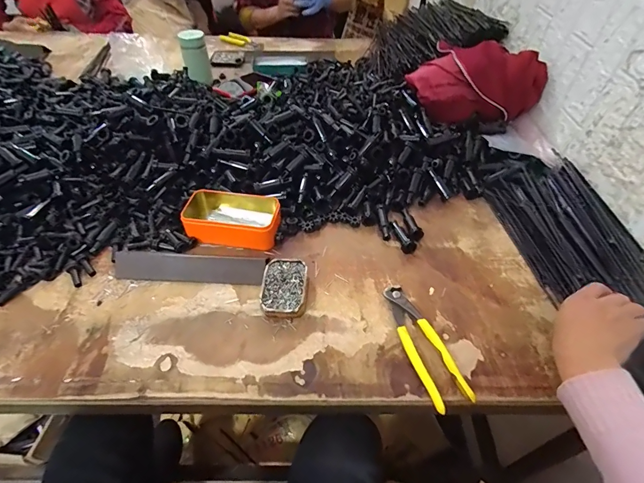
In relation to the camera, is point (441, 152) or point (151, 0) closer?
point (441, 152)

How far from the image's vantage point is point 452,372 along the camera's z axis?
0.415m

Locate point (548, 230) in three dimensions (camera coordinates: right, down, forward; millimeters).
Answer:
(353, -17, 552)

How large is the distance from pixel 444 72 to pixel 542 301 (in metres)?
0.466

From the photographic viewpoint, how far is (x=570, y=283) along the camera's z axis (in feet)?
1.624

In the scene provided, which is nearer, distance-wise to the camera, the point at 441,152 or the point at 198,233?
the point at 198,233

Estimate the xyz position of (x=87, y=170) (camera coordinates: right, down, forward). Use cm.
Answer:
(-41.3, -12.5, 62.4)

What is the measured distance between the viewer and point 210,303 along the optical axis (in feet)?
1.610

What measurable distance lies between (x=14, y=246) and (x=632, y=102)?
922 millimetres

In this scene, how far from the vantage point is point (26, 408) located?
413 millimetres

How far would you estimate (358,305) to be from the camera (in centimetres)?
49.4

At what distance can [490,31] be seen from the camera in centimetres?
82.3

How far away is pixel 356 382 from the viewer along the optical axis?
420mm

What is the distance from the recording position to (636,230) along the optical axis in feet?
1.633

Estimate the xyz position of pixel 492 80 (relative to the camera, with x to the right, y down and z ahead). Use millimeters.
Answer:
(320, -302, 667)

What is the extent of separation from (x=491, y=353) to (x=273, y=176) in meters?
0.429

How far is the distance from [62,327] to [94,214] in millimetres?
194

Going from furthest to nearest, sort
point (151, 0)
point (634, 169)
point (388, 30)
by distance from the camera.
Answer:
point (151, 0)
point (388, 30)
point (634, 169)

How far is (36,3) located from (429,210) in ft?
4.965

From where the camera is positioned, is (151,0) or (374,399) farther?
(151,0)

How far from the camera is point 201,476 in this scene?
2.693 feet

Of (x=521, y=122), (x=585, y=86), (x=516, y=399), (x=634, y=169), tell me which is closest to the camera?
(x=516, y=399)

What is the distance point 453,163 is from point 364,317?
0.355 m
